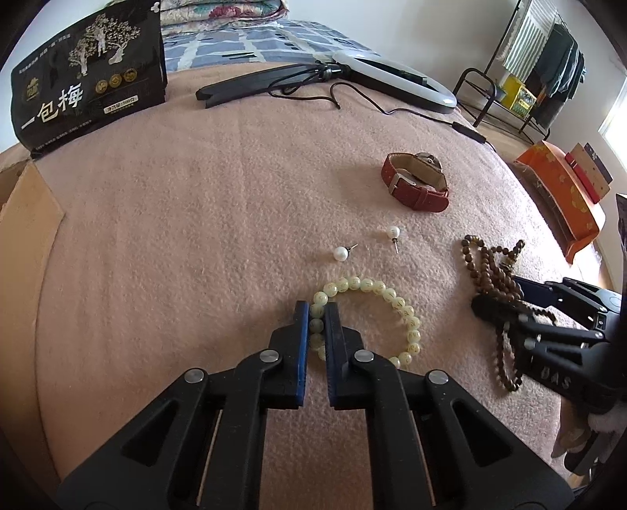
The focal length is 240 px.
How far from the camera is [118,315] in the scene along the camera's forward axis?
0.319 ft

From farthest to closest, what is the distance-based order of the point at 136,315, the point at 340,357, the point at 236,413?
the point at 136,315 > the point at 340,357 > the point at 236,413

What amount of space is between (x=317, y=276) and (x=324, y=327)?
33 mm

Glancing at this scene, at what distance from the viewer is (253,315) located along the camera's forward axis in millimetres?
116

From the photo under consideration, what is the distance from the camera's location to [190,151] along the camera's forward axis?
0.169 meters

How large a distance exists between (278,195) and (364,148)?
4.08 inches

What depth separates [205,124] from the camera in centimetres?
19.2

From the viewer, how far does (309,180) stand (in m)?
0.171

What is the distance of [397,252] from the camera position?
0.152 metres

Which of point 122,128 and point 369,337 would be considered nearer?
point 369,337

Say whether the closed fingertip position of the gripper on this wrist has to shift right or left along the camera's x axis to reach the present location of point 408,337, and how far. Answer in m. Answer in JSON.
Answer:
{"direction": "right", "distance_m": 0.052}

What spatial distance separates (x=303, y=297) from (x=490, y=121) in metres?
2.288

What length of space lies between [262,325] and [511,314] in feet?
0.510

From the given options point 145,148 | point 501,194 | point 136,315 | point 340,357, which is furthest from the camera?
point 501,194

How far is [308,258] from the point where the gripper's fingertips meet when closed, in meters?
0.030

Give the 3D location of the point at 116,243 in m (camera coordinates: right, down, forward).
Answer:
(-0.128, -0.003, 0.118)

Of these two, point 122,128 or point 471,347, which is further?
point 122,128

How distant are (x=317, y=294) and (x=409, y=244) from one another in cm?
7.7

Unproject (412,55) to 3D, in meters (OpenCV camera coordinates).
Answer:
(0.689, -1.353, 1.197)

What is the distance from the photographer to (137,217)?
13.0 centimetres

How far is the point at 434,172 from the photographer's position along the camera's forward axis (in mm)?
186

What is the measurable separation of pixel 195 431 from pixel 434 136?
34.6cm

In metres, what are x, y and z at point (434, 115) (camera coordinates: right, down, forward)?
(0.187, -0.207, 0.305)

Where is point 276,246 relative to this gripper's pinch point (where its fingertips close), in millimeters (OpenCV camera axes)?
(-22, -35, 8)

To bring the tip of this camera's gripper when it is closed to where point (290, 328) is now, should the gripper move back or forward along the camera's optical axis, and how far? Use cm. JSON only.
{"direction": "back", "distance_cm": 3.4}

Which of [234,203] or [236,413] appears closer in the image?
[236,413]

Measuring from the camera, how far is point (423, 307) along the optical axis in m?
0.134
